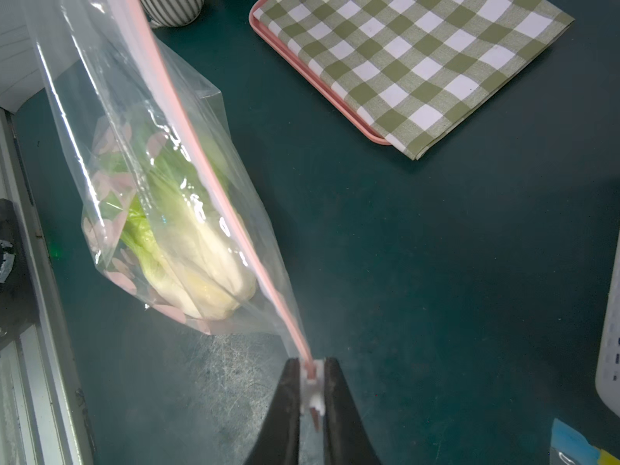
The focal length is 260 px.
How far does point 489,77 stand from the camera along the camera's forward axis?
11.31 inches

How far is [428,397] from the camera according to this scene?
22.7 centimetres

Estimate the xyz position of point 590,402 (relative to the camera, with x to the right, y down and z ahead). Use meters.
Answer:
(0.217, 0.123, 0.208)

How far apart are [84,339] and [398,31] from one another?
519 mm

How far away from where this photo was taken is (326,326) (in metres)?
0.258

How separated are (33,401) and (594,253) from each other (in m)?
0.585

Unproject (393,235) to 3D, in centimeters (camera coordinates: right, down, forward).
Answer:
(8.6, 0.2, 27.0)

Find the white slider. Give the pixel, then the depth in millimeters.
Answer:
(311, 378), 86 millimeters

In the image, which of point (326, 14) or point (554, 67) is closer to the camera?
point (554, 67)

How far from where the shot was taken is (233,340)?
27.1 cm

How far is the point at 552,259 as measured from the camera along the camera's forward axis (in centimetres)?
23.9

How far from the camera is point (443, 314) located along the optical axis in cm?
24.3

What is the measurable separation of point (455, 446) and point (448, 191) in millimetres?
210

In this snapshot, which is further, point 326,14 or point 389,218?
point 326,14

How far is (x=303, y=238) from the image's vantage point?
0.287m

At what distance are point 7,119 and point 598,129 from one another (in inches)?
33.46

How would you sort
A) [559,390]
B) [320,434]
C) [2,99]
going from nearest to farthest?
1. [320,434]
2. [559,390]
3. [2,99]

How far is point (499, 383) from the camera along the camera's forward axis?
22.1cm
